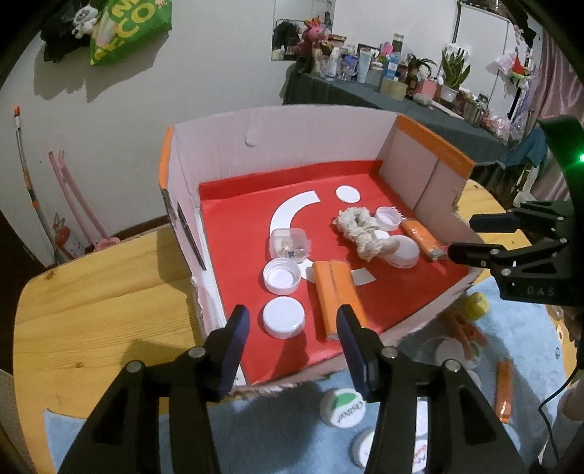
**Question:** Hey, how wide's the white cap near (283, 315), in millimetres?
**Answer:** 31 millimetres

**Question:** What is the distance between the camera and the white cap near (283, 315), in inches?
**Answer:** 6.3 inches

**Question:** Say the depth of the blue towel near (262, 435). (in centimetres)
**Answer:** 12.0 centimetres

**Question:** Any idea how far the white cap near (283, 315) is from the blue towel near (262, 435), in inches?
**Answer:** 3.8 inches

